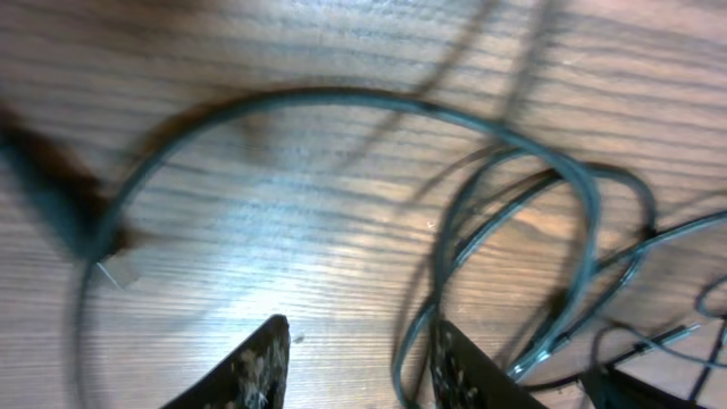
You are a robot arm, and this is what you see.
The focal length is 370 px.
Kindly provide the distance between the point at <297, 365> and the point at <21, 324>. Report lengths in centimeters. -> 10.7 centimeters.
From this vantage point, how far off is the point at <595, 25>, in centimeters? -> 10.5 centimeters.
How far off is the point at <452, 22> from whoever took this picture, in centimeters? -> 9.6 centimeters.
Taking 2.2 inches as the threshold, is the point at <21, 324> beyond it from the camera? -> Yep.
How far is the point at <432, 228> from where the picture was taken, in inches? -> 5.6 inches.
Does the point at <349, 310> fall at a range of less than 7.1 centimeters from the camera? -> Nope.
